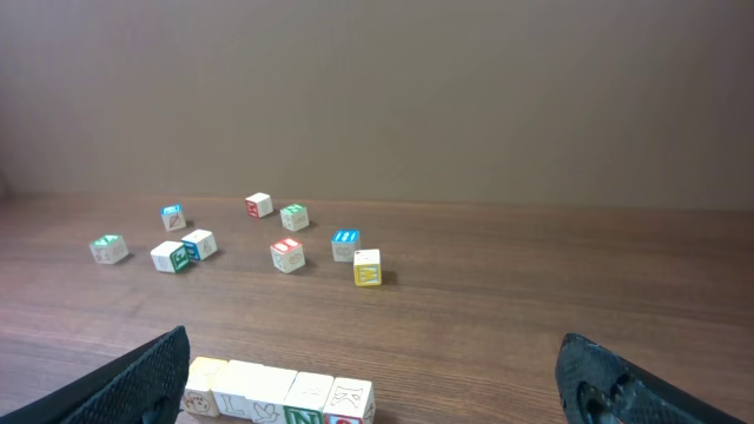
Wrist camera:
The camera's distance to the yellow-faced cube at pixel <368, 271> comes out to 43 cm.
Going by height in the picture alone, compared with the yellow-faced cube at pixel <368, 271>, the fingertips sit lower.
